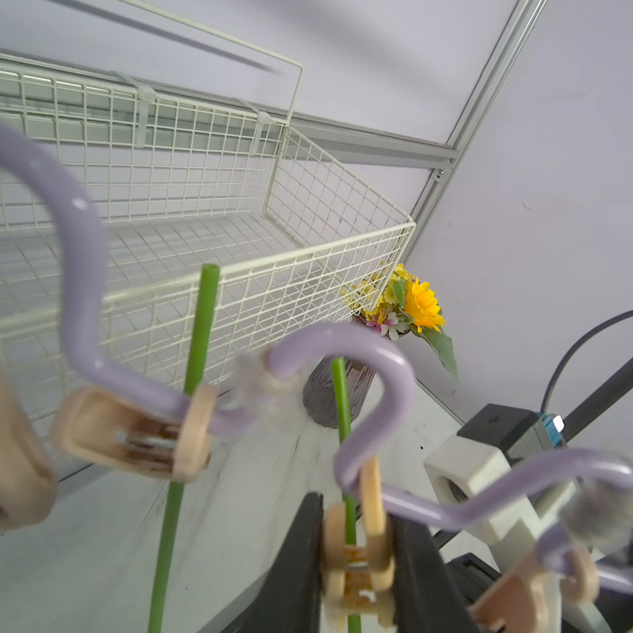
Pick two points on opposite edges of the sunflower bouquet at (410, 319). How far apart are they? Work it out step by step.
Real size ≈ 7.3 cm
Edges: (399, 337), (430, 288)
Apparent size = √((430 − 399)² + (337 − 288)²) = 58 px
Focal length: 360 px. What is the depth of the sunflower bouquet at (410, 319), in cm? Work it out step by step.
Depth = focal length × real size ÷ apparent size = 360 × 7.3 ÷ 58 = 45.3 cm
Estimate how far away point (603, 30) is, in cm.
50.9
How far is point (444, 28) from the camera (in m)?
0.441
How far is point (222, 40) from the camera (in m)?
0.253
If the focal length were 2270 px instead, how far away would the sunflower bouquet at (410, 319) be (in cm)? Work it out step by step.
Depth = focal length × real size ÷ apparent size = 2270 × 7.3 ÷ 58 = 285.7 cm
